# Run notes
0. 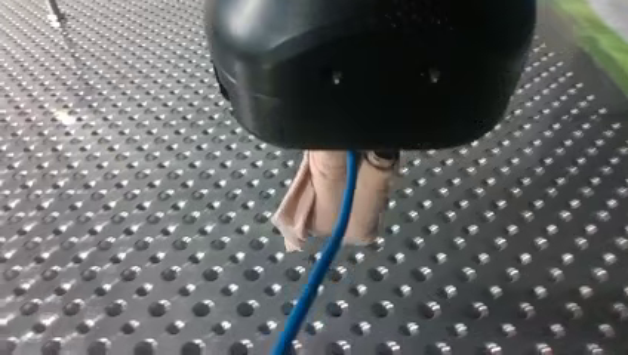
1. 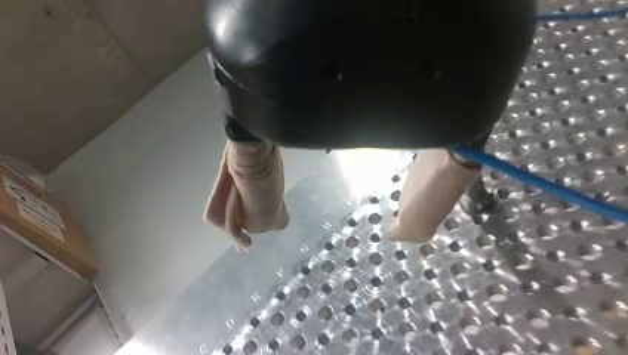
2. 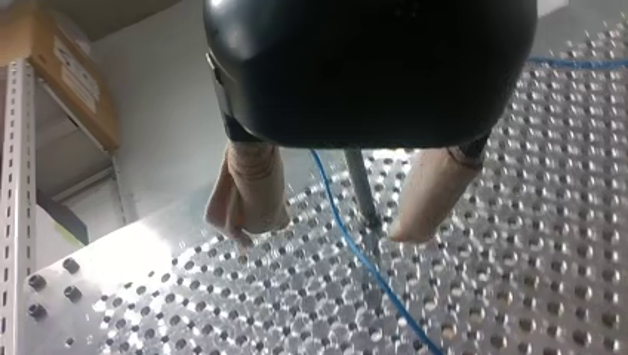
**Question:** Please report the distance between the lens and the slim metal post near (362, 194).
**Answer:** Around 313 millimetres.

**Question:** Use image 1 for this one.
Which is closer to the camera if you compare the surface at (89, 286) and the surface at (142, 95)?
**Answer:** The surface at (89, 286), by the look of it.

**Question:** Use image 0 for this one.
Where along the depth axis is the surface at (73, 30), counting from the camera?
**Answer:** Somewhere near 493 millimetres.

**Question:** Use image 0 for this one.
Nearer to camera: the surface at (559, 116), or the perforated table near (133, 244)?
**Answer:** The closer one is the perforated table near (133, 244).

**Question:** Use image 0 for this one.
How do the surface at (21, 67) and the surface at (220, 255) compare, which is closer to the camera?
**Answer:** The surface at (220, 255) is the nearer one.

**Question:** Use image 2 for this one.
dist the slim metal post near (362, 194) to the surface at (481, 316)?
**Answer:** Looks like 108 millimetres.

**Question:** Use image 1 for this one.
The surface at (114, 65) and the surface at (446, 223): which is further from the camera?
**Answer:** My answer is the surface at (114, 65).

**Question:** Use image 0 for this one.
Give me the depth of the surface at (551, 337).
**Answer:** I'd say 185 millimetres.

